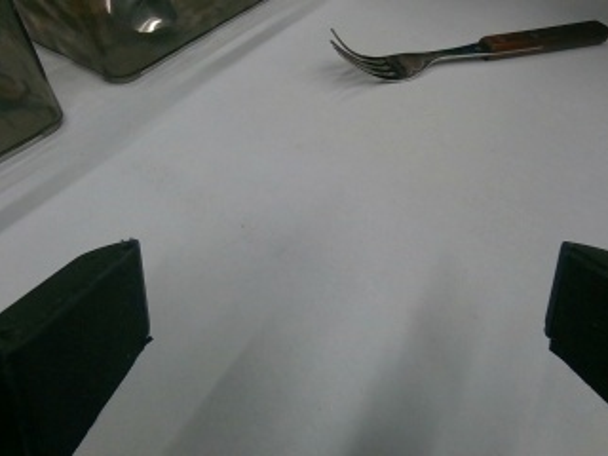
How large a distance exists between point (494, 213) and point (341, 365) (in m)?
0.096

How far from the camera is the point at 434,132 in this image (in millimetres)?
202

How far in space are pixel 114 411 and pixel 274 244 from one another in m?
0.073

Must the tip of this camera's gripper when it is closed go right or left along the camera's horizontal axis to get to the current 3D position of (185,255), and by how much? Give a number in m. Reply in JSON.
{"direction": "left", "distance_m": 0.054}

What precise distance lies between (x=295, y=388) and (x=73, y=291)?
0.078m

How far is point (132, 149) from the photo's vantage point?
18.0 centimetres

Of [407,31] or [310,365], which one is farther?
[407,31]

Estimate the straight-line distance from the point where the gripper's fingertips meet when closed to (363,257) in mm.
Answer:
42

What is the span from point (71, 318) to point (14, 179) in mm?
135

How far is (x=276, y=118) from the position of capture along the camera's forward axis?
200 mm

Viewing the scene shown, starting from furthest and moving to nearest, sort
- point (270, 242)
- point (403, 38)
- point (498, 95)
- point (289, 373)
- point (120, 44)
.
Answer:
point (403, 38) > point (498, 95) > point (120, 44) > point (270, 242) > point (289, 373)

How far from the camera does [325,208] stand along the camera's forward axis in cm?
16.7

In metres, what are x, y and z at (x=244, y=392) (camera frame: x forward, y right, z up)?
(0.122, -0.018, -0.049)

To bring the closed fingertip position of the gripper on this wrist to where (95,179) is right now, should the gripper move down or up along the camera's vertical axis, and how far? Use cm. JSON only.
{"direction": "up", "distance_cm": 2.7}

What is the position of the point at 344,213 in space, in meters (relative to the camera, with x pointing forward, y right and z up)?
(0.167, 0.017, 0.006)

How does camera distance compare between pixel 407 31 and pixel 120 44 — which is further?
pixel 407 31

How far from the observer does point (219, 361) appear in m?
0.127

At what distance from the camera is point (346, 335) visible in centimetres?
13.5

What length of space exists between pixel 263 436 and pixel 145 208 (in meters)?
0.095

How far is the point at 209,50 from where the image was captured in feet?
0.759

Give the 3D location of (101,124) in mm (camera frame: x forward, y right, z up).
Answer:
(188, -92, 47)

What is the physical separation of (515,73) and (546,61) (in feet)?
0.097

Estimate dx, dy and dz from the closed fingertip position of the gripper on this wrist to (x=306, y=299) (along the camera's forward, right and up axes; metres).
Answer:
(0.029, -0.010, -0.017)

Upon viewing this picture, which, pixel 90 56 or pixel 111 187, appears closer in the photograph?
pixel 111 187

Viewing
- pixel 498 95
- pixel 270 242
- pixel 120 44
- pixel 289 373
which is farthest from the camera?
pixel 498 95

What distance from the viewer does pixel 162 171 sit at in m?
0.173

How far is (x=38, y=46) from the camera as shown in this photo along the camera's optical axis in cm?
22.0
